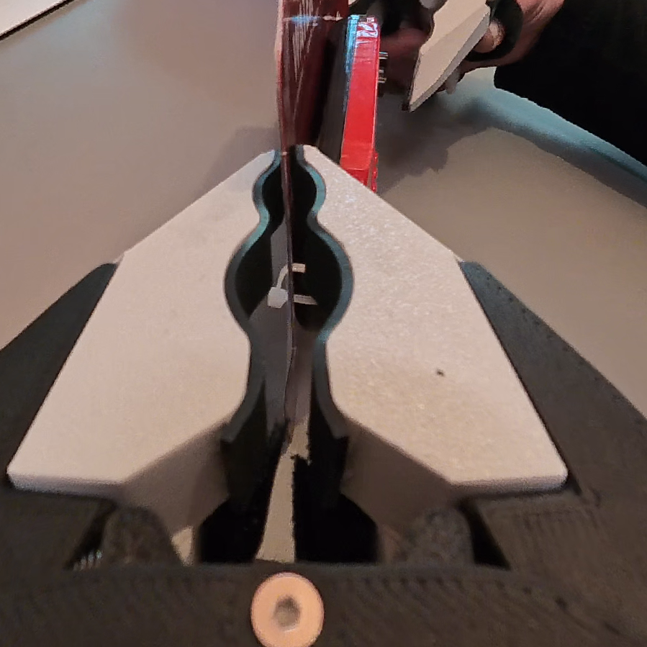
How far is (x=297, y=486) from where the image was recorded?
8.13 inches

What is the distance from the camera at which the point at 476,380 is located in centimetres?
7.9

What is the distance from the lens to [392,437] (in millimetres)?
72

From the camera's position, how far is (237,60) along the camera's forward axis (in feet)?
1.088

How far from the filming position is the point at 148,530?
0.063 m

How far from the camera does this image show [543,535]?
6.5cm

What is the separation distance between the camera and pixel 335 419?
7.4 cm

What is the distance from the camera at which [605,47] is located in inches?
14.19
